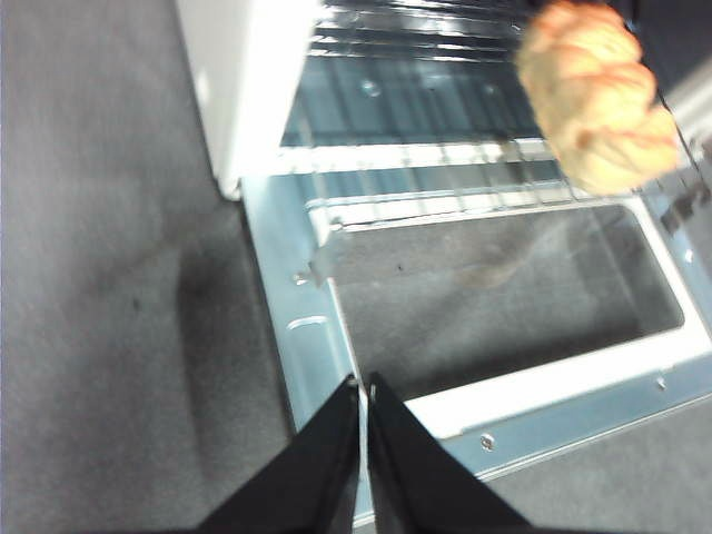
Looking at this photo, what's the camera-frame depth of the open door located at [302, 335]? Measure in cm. Looks like 22.6 cm.
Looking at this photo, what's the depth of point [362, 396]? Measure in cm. Looks like 10.8 cm.
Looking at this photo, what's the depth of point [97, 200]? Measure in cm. Looks like 26.2 cm.
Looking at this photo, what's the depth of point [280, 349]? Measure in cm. Looks like 22.1 cm.
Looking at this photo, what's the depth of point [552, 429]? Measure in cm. Looks like 24.9 cm.
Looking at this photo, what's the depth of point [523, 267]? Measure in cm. Looks like 34.1 cm.
